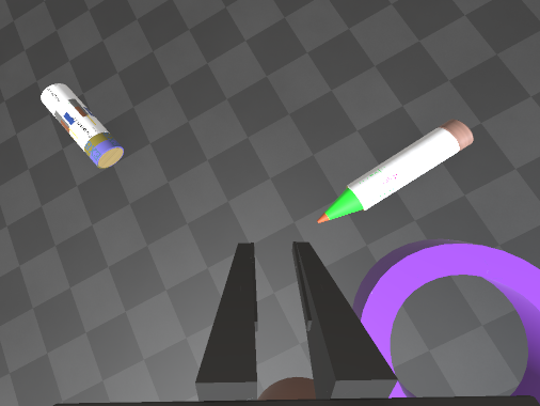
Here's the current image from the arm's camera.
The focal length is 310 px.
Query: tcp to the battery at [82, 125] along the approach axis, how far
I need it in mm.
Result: 116 mm or so.
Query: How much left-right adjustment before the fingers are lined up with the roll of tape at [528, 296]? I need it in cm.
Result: From here, 12.7 cm right.
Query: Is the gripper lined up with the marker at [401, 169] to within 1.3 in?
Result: No.
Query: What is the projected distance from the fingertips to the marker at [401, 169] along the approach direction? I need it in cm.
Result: Approx. 6.7 cm.
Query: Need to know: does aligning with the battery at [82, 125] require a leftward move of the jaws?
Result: Yes.
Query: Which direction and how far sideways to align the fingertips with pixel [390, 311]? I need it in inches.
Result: It's 2.5 in right.
